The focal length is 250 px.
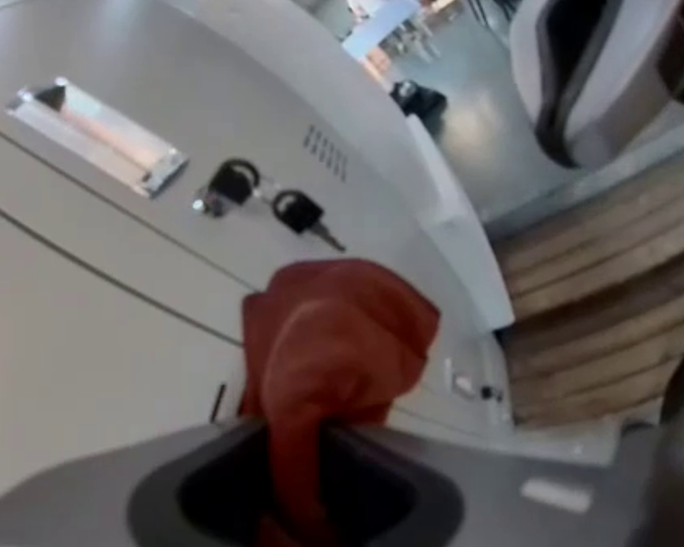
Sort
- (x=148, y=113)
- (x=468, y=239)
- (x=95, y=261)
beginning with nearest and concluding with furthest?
1. (x=95, y=261)
2. (x=148, y=113)
3. (x=468, y=239)

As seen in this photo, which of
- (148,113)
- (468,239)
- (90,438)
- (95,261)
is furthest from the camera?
(468,239)

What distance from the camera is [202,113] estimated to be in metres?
0.14

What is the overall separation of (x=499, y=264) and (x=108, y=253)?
3.581ft

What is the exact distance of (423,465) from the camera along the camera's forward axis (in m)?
0.05

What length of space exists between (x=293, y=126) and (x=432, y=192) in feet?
1.05

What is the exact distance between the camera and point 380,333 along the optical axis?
4.50 inches

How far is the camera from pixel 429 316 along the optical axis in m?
0.13

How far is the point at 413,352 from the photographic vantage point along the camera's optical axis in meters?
0.12

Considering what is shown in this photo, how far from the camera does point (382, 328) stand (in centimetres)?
11.6

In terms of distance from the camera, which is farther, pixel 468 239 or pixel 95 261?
pixel 468 239

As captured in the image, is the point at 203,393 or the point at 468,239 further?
the point at 468,239

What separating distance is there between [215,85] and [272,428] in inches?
9.92

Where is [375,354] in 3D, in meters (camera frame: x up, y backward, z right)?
(-0.037, -0.110, 0.016)

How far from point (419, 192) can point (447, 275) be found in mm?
162

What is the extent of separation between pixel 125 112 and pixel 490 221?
1.12 meters

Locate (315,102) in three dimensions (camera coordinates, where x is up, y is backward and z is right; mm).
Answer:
(244, -316, -29)

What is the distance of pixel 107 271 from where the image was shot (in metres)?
0.07

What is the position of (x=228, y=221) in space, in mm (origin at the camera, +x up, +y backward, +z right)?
(29, -124, -61)

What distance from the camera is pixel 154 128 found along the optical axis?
0.11 metres

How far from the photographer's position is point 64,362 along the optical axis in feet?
0.15

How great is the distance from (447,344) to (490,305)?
38.4cm

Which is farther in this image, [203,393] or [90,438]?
[203,393]
